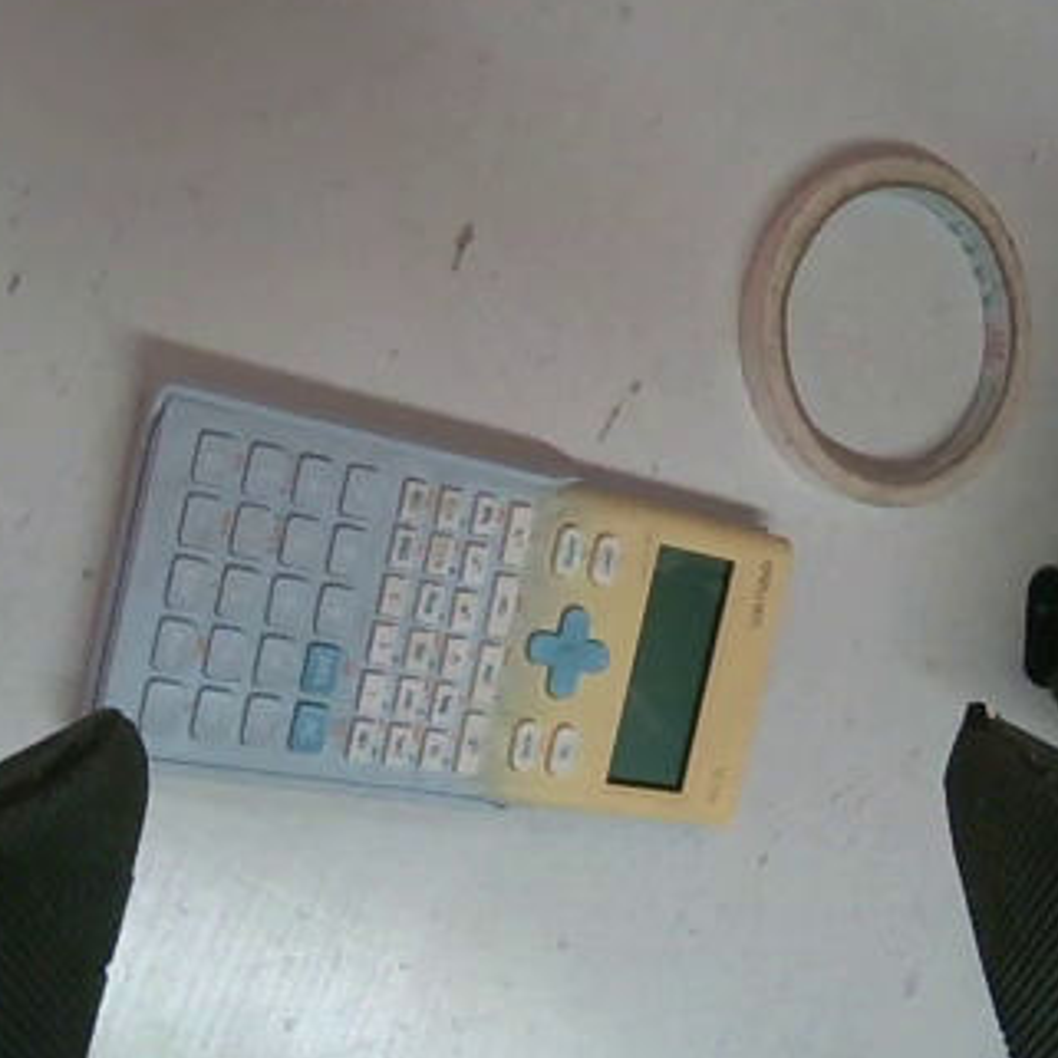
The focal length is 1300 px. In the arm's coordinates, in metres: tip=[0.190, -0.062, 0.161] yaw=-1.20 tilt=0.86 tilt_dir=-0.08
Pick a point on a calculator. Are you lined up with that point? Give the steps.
Calculator: at (347, 604)
Going straight down, the gripper lands at: (249, 596)
Error right in the picture ≈ 0.021 m
Error up in the picture ≈ -0.003 m
Picture right, in the arm's axes = (cos(yaw), sin(yaw)) = (cos(-1.20), sin(-1.20)) = (0.362, -0.932)
Picture up, in the arm's axes = (-sin(yaw), cos(yaw)) = (0.932, 0.362)
Move = error right * picture right + error up * picture up = 0.021 * (0.362, -0.932) + (-0.003) * (0.932, 0.362) = (0.005, -0.021) m
Goal = tip + move = (0.190, -0.062) + (0.005, -0.021) = (0.195, -0.083) m
Length of the move = sqrt(0.005^2 + (-0.021)^2) = 0.022 m
Lined up (within 0.02 m)? 0.022 >= 0.02, so no
